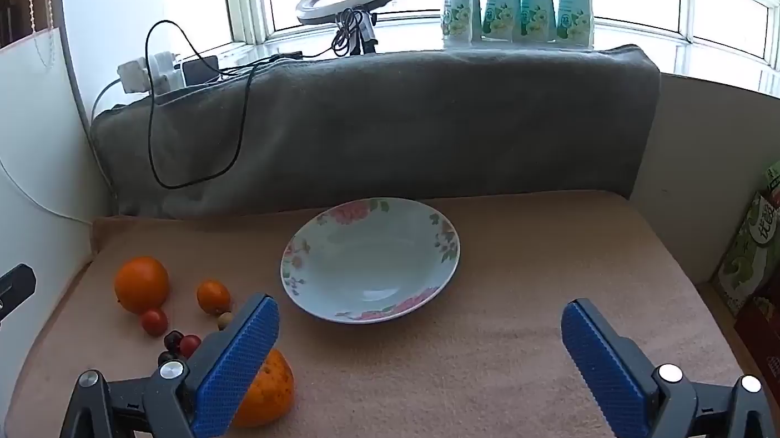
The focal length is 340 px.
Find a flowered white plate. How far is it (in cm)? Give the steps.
Position in the image: (367, 260)
Endpoints: (280, 275), (458, 245)
Apparent size = sqrt((458 - 280)^2 + (275 - 245)^2) = 181 px
Real size ≈ 17.8 cm
Distance = focal length * real size / apparent size = 340 * 17.8 / 181 = 33.4 cm
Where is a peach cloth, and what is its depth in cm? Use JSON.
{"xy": [444, 435], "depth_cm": 20.0}
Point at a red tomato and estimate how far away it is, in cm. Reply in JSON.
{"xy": [155, 322], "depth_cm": 27.0}
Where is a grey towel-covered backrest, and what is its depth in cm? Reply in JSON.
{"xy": [420, 125], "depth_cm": 36.6}
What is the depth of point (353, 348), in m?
0.27
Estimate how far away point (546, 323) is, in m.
0.27
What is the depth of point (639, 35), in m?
0.92
